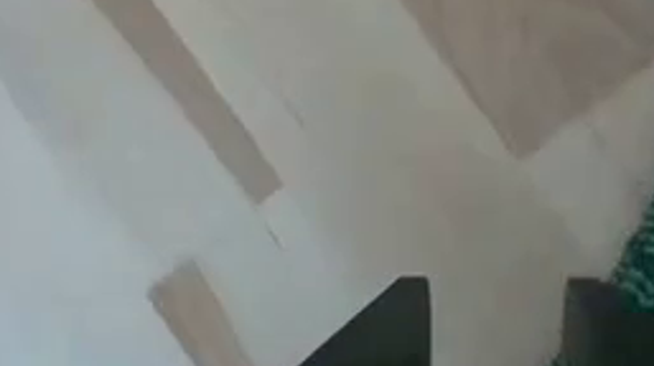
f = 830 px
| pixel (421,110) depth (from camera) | 169 mm |
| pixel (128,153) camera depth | 194 mm |
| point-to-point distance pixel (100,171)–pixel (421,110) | 78 mm |
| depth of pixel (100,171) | 197 mm |
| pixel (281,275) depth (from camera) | 184 mm |
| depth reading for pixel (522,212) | 164 mm |
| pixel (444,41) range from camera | 166 mm |
